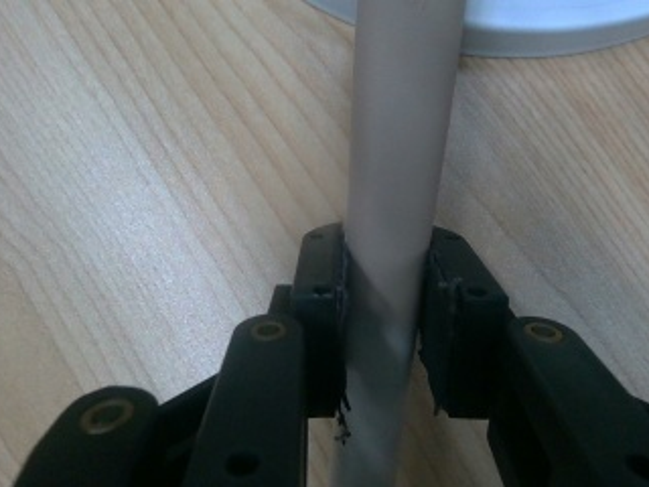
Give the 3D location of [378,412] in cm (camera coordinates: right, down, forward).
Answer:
(1.1, 3.4, 8.9)

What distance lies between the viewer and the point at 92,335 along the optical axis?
0.376 feet

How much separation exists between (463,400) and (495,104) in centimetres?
7.9

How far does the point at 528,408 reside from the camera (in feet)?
0.20

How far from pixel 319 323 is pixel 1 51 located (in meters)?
0.12

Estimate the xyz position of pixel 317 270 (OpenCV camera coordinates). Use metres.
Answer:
(-0.001, 0.005, 0.082)

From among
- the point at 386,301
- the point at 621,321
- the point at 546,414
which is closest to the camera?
the point at 546,414

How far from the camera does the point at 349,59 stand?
0.387 ft

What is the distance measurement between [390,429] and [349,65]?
91 mm

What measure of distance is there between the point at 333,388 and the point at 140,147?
82 millimetres

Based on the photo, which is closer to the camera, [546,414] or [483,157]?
[546,414]

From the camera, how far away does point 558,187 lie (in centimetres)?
11.5

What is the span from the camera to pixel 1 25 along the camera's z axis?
12.1 centimetres

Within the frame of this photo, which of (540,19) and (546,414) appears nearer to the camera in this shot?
(546,414)

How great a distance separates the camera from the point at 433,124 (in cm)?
7.4

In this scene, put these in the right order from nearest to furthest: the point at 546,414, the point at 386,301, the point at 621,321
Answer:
1. the point at 546,414
2. the point at 386,301
3. the point at 621,321

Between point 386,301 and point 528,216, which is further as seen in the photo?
point 528,216

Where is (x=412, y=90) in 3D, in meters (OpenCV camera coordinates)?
(0.014, -0.025, 0.071)

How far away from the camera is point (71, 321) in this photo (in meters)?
0.12

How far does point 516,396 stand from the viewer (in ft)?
0.23

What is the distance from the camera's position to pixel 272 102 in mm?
118

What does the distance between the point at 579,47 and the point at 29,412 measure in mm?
170

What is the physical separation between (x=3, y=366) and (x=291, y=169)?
9.0 centimetres
